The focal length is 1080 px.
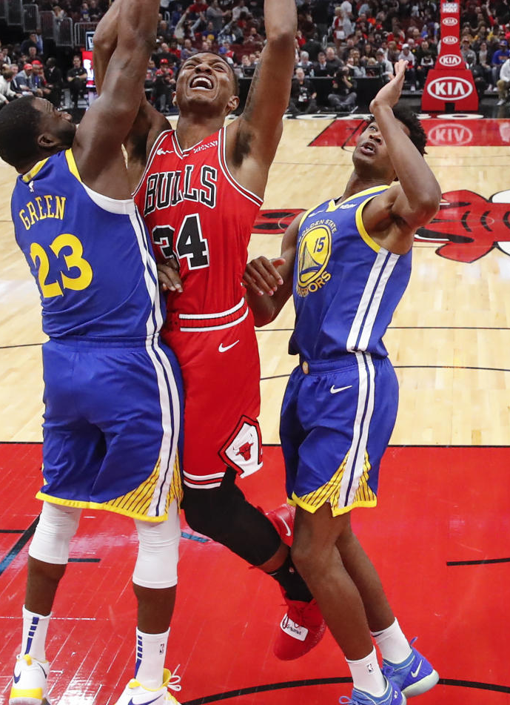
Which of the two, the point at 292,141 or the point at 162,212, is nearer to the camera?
the point at 162,212

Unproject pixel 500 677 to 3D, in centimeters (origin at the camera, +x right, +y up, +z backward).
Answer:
(80, -106, -360)

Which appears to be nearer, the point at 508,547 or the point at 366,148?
the point at 366,148

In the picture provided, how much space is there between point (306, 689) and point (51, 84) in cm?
1956

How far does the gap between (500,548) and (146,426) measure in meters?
1.95

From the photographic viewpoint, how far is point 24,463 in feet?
17.7

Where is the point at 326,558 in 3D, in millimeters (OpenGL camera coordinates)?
(211, -606, -3213)

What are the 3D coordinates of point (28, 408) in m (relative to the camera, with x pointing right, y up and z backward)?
(-1.30, -0.32, -6.17)

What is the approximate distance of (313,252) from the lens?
338 cm

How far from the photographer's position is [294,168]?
14.3 metres

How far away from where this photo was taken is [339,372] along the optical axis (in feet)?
10.7

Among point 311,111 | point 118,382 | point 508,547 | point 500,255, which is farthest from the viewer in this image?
point 311,111

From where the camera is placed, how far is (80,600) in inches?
161

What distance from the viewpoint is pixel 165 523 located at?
3.23 metres

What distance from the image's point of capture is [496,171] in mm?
13841

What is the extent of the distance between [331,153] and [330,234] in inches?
501

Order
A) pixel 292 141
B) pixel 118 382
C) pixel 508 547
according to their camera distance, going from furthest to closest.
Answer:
pixel 292 141, pixel 508 547, pixel 118 382

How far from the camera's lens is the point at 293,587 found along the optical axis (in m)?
3.52

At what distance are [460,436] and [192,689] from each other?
8.31ft

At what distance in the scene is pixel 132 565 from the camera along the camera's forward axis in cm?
434

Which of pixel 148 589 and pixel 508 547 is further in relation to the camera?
pixel 508 547

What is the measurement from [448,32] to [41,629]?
1863 cm

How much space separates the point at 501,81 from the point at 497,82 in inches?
30.9
